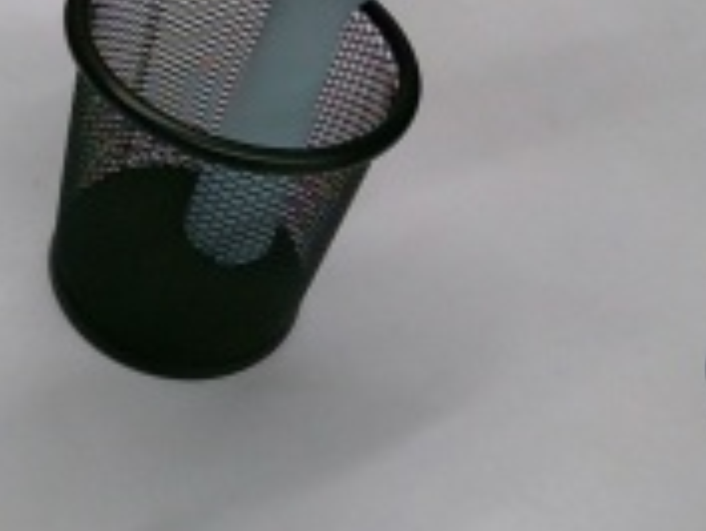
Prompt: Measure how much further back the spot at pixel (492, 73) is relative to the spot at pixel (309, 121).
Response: 16.7 cm.

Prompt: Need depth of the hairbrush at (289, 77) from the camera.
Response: 23.2 cm.

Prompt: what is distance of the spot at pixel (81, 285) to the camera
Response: 24.3 cm.

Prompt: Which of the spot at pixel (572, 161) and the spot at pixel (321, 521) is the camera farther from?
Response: The spot at pixel (572, 161).

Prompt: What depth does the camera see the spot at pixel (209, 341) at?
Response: 24.9 cm.

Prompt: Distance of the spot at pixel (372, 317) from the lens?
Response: 29.9 cm.

